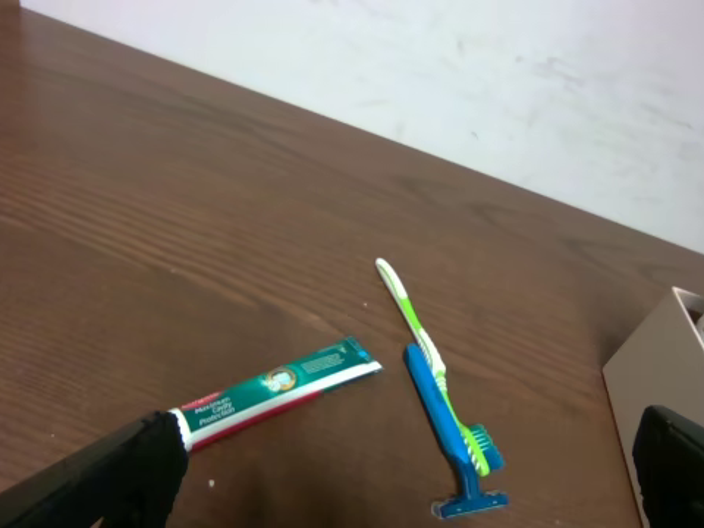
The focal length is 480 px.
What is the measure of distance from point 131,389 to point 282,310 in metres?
0.104

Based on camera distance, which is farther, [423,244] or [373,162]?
[373,162]

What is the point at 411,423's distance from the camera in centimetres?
28.5

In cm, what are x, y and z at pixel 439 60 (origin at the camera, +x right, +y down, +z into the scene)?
(10.0, -23.1, 53.3)

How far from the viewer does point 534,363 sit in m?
0.349

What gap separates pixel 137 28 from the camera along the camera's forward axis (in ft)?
1.978

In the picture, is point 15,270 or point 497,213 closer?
point 15,270

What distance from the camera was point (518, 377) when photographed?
334mm

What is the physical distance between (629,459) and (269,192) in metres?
0.351

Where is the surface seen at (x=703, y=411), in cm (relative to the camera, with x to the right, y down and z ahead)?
(19.2, 8.1, 24.1)

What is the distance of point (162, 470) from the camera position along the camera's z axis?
0.092 m

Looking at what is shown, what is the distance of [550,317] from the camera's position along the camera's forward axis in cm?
39.8

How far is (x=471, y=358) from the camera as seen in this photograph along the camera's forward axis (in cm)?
33.8

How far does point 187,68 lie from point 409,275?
0.414 m

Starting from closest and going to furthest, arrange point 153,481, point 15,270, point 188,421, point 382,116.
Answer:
1. point 153,481
2. point 188,421
3. point 15,270
4. point 382,116

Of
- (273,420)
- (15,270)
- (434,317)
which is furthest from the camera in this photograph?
(434,317)

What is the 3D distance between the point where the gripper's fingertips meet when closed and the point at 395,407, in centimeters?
20.4

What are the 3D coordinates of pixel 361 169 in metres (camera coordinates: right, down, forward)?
(0.011, -0.102, 0.518)

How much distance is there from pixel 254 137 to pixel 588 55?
1.212 feet

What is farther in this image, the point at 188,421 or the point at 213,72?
the point at 213,72

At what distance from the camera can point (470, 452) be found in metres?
0.258

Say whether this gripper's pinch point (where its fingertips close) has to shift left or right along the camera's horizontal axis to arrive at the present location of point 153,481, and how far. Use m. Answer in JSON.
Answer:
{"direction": "left", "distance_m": 0.044}

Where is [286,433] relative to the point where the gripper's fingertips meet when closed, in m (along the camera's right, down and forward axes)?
(-0.043, 0.058, 0.167)

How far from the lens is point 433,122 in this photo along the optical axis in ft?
1.884

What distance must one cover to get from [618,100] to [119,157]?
0.511m

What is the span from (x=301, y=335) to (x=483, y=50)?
388mm

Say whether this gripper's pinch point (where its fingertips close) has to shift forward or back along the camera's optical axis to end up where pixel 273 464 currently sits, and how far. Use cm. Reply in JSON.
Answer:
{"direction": "forward", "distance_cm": 15.2}
